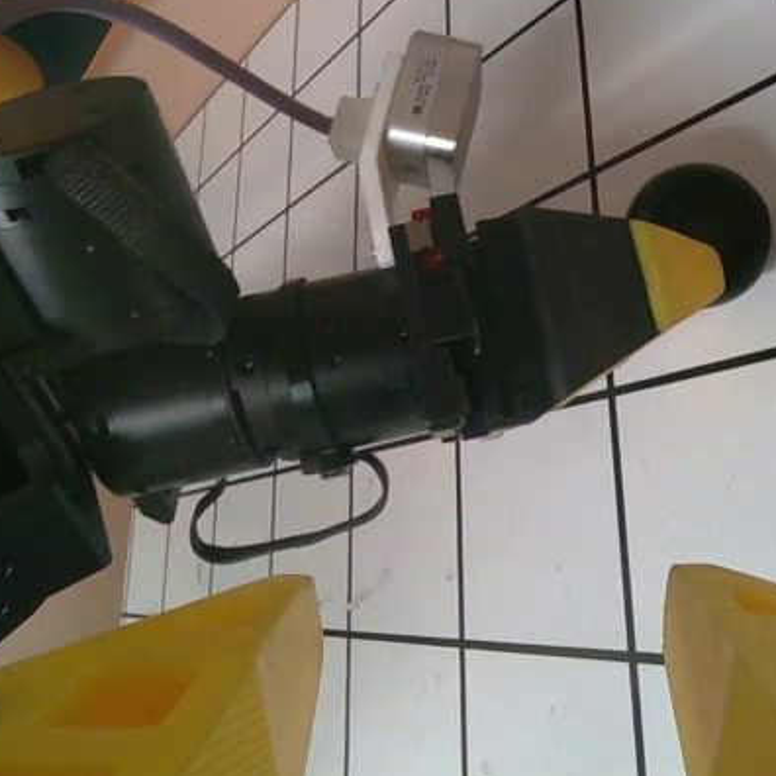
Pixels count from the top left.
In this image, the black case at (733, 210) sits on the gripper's right.
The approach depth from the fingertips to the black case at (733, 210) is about 18.4cm.
